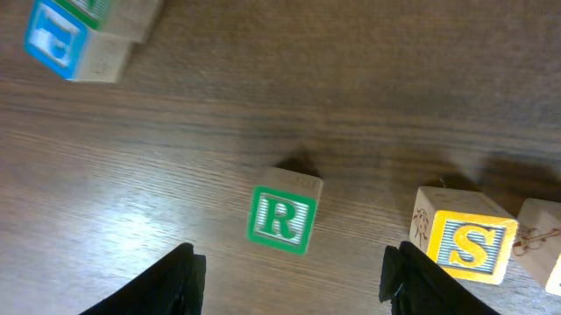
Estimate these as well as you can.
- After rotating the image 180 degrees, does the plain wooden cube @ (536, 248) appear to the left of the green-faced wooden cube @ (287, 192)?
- yes
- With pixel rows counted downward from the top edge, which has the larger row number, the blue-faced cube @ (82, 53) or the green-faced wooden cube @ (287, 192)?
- the green-faced wooden cube
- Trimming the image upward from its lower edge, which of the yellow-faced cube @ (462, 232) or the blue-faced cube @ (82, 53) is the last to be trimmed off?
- the blue-faced cube
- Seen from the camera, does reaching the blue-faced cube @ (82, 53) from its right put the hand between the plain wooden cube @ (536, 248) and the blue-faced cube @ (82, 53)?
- yes
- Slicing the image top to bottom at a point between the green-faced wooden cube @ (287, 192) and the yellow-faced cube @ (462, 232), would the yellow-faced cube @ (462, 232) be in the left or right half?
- right
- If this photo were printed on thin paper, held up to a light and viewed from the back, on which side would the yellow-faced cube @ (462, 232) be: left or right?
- left
